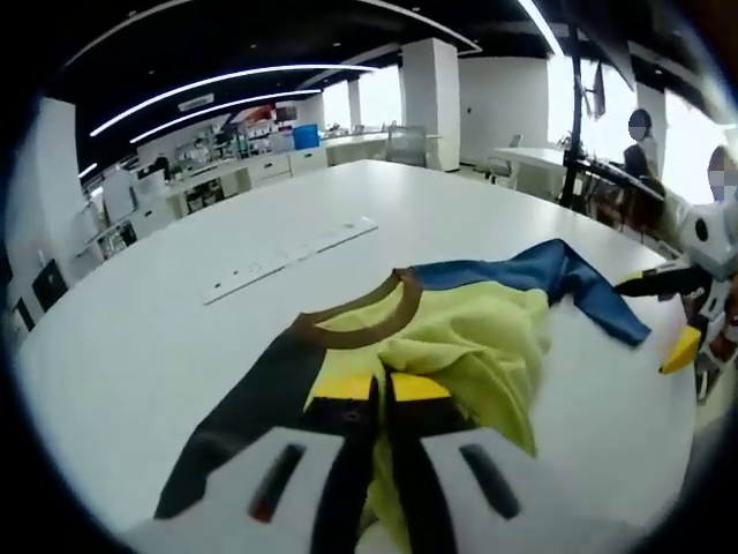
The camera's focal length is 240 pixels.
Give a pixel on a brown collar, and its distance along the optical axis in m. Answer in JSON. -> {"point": [358, 323], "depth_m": 0.22}
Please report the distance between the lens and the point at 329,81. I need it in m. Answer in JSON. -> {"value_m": 5.35}
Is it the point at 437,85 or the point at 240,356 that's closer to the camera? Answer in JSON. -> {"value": "point at 240,356"}
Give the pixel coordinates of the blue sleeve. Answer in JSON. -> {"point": [542, 271]}
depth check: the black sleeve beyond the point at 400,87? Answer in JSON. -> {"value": false}
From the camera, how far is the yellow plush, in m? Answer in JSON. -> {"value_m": null}
